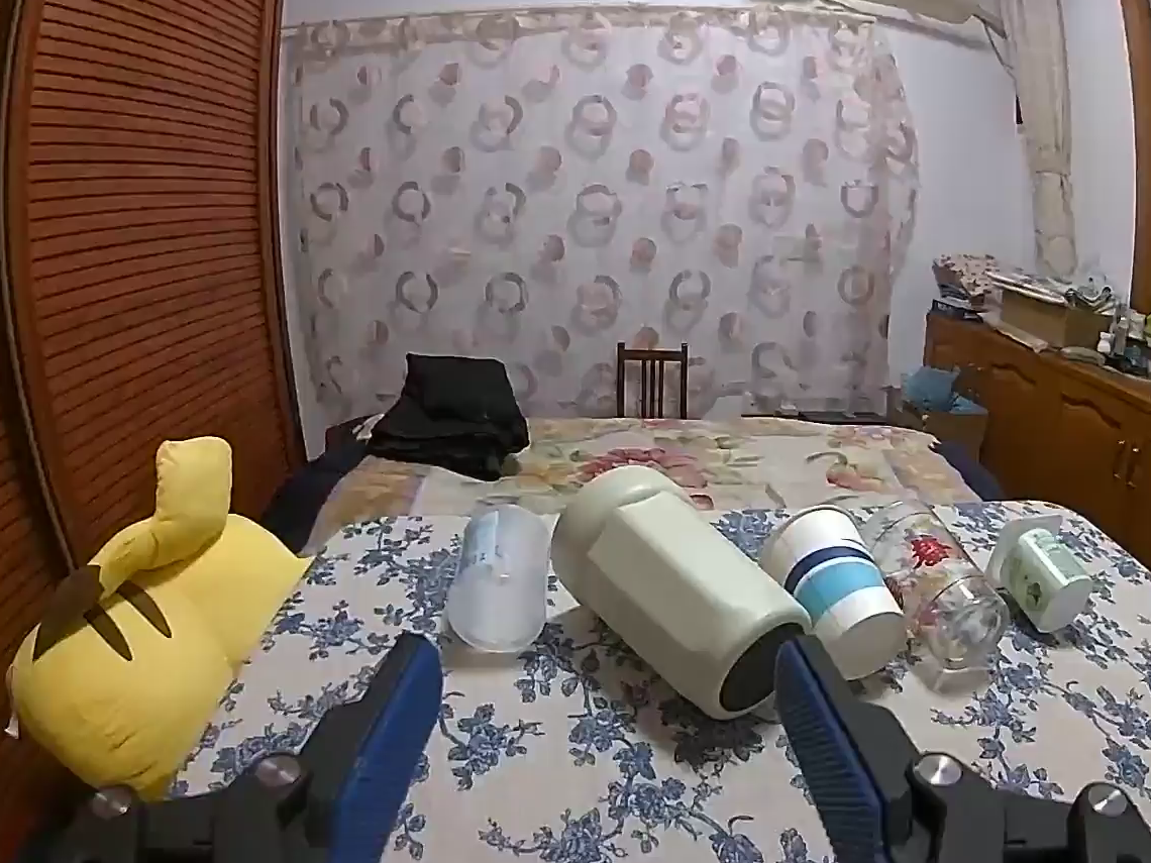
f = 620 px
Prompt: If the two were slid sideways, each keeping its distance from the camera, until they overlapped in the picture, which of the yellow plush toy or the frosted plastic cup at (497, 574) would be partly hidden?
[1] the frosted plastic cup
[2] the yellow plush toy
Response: [2]

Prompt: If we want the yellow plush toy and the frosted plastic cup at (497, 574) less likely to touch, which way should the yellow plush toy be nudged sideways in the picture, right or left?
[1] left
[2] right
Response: [1]

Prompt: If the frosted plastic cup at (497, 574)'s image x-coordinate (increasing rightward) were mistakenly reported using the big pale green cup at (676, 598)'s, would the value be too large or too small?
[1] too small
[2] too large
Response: [2]

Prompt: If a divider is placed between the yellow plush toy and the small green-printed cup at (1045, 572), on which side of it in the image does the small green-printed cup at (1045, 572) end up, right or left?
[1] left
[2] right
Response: [2]

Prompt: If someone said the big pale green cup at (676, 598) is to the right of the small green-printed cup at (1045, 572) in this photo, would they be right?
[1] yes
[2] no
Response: [2]

